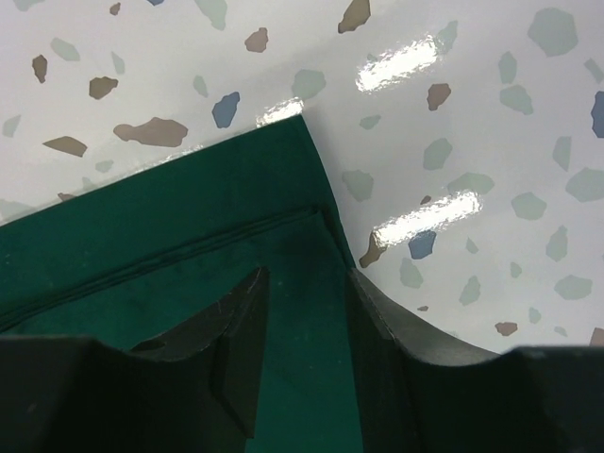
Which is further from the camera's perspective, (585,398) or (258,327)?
(258,327)

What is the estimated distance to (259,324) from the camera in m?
0.12

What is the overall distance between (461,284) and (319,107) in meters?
0.11

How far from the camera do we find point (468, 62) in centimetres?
14.4

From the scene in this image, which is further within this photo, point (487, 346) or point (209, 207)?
point (487, 346)

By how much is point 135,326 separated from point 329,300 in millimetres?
98

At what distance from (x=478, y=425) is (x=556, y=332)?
181mm

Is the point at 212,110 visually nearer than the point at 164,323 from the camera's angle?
Yes

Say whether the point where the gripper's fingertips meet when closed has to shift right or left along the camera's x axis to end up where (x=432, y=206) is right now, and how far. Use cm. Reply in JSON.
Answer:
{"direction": "right", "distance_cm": 5.6}

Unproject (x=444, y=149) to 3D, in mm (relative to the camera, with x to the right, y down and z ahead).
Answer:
(57, -35, 156)

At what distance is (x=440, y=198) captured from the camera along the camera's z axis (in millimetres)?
163

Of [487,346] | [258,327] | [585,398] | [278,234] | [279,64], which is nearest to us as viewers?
[585,398]

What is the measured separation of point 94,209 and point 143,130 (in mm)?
44

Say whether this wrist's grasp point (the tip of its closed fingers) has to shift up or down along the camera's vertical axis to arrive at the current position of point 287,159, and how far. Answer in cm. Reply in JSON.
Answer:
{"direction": "up", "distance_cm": 4.9}

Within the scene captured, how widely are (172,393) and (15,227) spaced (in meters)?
0.17

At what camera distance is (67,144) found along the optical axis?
158 millimetres

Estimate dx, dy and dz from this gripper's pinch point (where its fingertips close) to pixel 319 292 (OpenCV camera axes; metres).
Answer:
(0.006, 0.011, 0.028)

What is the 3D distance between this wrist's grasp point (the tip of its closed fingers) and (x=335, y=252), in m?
0.03

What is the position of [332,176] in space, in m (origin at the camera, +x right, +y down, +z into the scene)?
(0.010, -0.024, 0.161)

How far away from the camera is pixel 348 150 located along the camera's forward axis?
0.514 ft

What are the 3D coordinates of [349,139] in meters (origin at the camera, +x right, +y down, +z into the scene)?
(0.017, -0.039, 0.155)

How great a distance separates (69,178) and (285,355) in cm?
13.1

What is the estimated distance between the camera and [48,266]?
176mm

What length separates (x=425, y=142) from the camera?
0.15m

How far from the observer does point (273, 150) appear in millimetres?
156

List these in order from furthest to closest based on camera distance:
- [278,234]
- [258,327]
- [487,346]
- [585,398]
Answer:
1. [487,346]
2. [278,234]
3. [258,327]
4. [585,398]

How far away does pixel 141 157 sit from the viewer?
0.523ft
